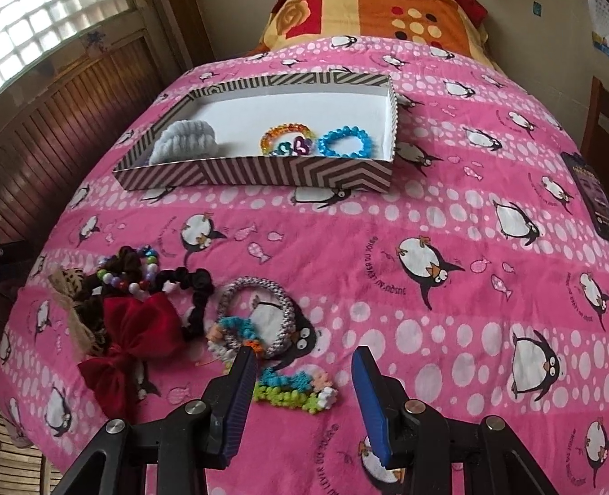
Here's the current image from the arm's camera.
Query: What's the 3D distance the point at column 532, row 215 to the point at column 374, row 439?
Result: 0.270 m.
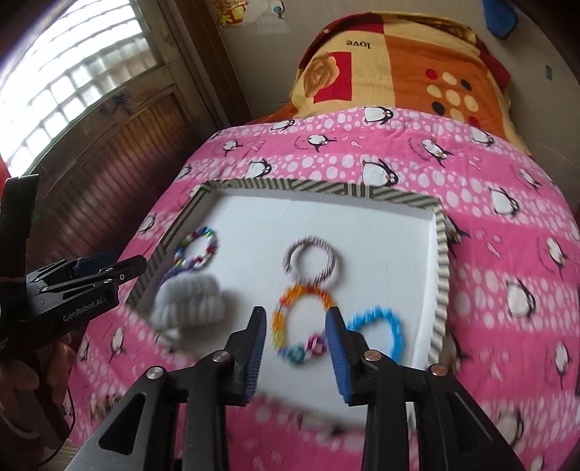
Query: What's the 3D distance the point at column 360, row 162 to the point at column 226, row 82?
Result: 0.603 m.
